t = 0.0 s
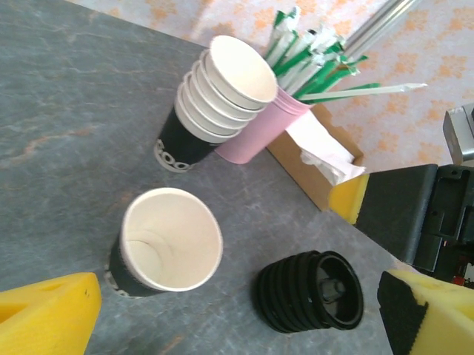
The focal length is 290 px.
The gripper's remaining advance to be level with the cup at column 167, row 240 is 18.5 cm.
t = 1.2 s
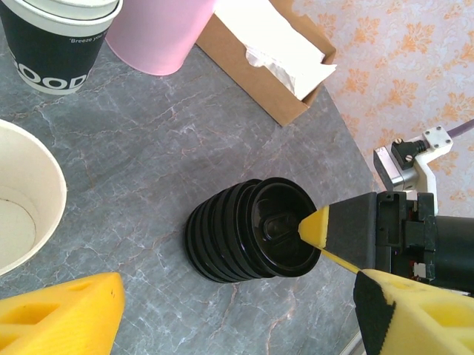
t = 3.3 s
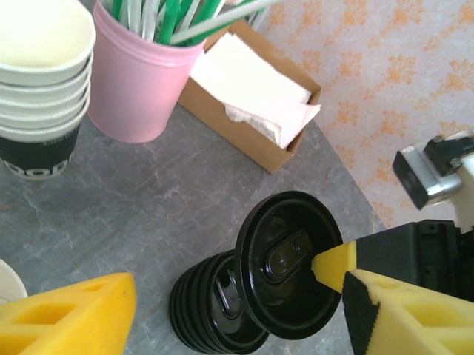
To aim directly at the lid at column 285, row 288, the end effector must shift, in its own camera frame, down.
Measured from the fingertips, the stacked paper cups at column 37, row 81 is 17.7 cm away.
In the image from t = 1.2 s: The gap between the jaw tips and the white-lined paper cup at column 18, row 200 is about 21.8 cm.
